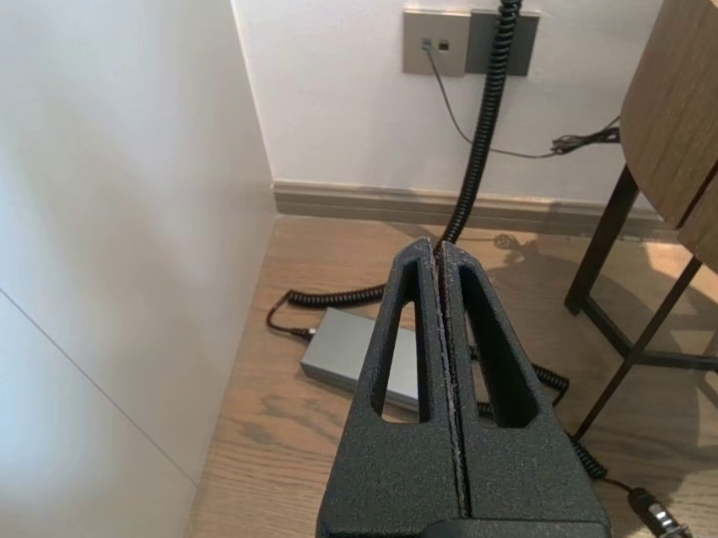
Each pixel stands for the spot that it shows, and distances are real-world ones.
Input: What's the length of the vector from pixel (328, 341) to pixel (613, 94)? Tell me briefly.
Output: The distance from pixel (328, 341) to pixel (613, 94) is 526 millimeters.
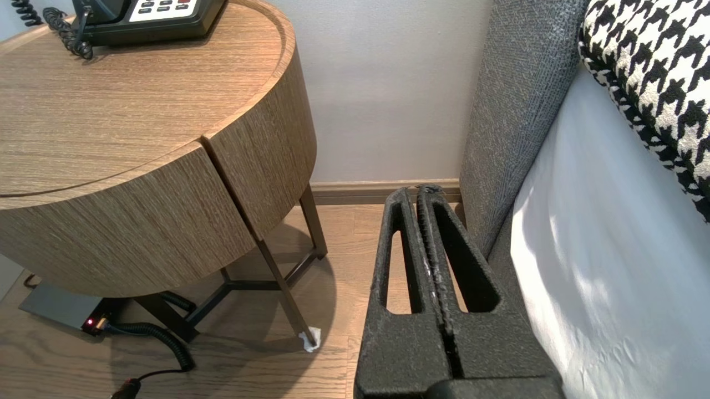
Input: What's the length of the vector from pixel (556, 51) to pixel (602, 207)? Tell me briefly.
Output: The distance from pixel (556, 51) to pixel (602, 207) is 143 millimeters.
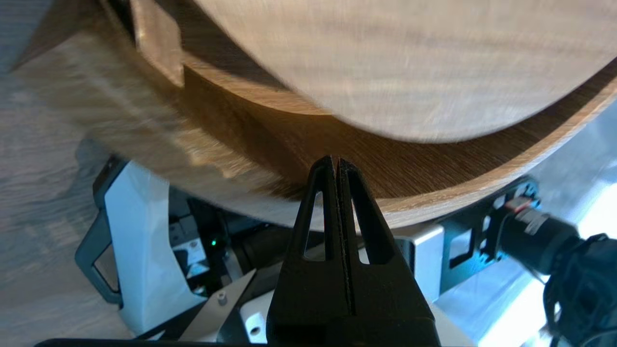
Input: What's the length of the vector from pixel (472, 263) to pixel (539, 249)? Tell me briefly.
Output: The distance from pixel (472, 263) to pixel (539, 249) is 115 millimeters.
